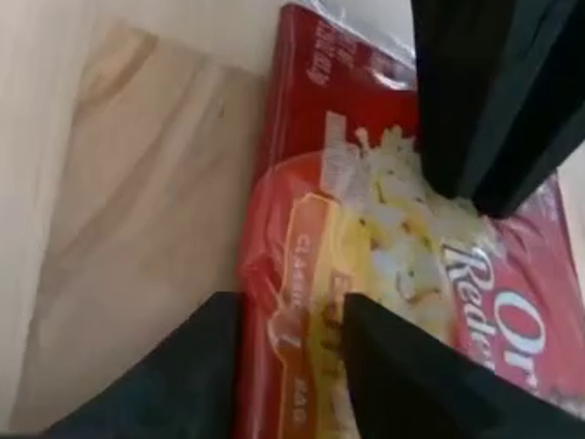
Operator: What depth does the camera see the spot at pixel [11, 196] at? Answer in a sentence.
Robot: The camera is 9.1 centimetres from the spot at pixel [11, 196].
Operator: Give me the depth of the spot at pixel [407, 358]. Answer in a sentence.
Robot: That's 7.8 centimetres.
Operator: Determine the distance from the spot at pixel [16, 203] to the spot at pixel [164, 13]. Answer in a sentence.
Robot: I'd say 5.5 centimetres.
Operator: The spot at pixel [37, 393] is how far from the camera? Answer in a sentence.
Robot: The depth is 8.5 centimetres.
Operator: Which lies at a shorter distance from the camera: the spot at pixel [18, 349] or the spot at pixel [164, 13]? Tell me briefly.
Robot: Closer: the spot at pixel [18, 349]
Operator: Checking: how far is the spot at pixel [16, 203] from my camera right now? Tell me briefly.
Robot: Somewhere near 9.1 centimetres.
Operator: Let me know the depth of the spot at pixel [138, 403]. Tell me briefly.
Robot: 6.1 centimetres.
